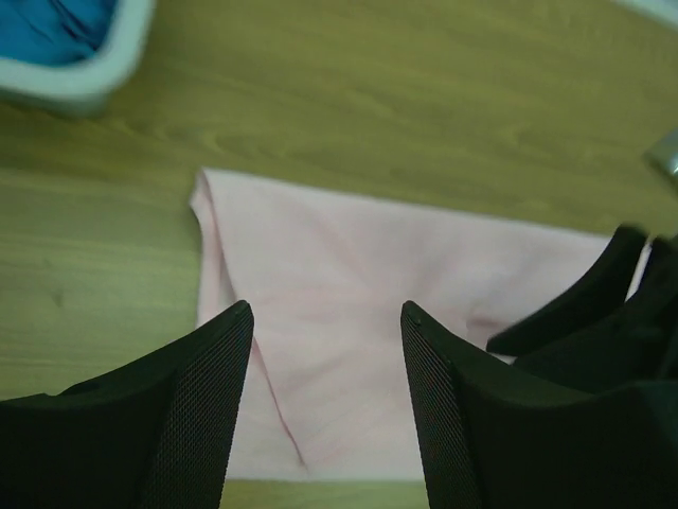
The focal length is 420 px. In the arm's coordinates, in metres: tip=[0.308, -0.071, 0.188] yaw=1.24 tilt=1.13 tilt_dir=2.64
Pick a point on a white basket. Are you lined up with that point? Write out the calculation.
White basket: at (76, 89)
Where the gripper would land if it went straight down: (254, 334)
Error right in the picture ≈ -0.106 m
Error up in the picture ≈ 0.109 m
Picture right, in the arm's axes = (cos(yaw), sin(yaw)) = (cos(1.24), sin(1.24)) = (0.325, 0.946)
Picture up, in the arm's axes = (-sin(yaw), cos(yaw)) = (-0.946, 0.325)
Move = error right * picture right + error up * picture up = -0.106 * (0.325, 0.946) + 0.109 * (-0.946, 0.325) = (-0.138, -0.065) m
Goal = tip + move = (0.308, -0.071) + (-0.138, -0.065) = (0.170, -0.136) m
Length of the move = sqrt((-0.138)^2 + (-0.065)^2) = 0.153 m
Lined up (within 0.02 m)? 0.153 >= 0.02, so no
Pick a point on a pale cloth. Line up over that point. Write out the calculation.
Pale cloth: at (325, 264)
Where the gripper would land if it went straight down: (254, 334)
Error right in the picture ≈ 0.055 m
Error up in the picture ≈ 0.057 m
Picture right, in the arm's axes = (cos(yaw), sin(yaw)) = (cos(1.24), sin(1.24)) = (0.325, 0.946)
Picture up, in the arm's axes = (-sin(yaw), cos(yaw)) = (-0.946, 0.325)
Move = error right * picture right + error up * picture up = 0.055 * (0.325, 0.946) + 0.057 * (-0.946, 0.325) = (-0.036, 0.071) m
Goal = tip + move = (0.308, -0.071) + (-0.036, 0.071) = (0.272, 0.000) m
Length of the move = sqrt((-0.036)^2 + 0.071^2) = 0.080 m
Lined up already (within 0.02 m)? 0.080 >= 0.02, so no
